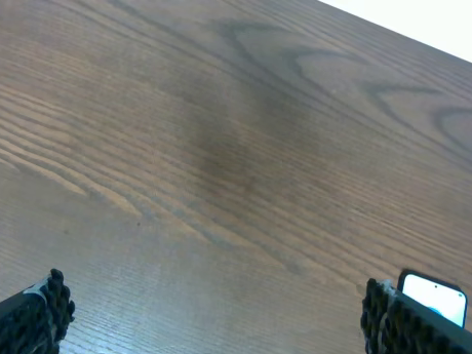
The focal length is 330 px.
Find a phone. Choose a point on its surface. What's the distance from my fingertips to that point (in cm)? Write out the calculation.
Where the fingertips would meet: pixel (215, 303), depth ≈ 9.5 cm
Phone: pixel (436, 293), depth ≈ 35.5 cm
Ahead = object depth - fingertip depth = 35.5 - 9.5 = 26.0 cm
Right of the fingertips ≈ 23.5 cm
Down from the fingertips ≈ 8.4 cm
Straight-line distance = sqrt(ahead^2 + right^2 + down^2) = sqrt(26.0^2 + 23.5^2 + 8.4^2) = 36.0 cm
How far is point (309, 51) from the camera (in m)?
0.423
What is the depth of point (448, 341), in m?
0.068
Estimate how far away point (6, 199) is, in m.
0.333
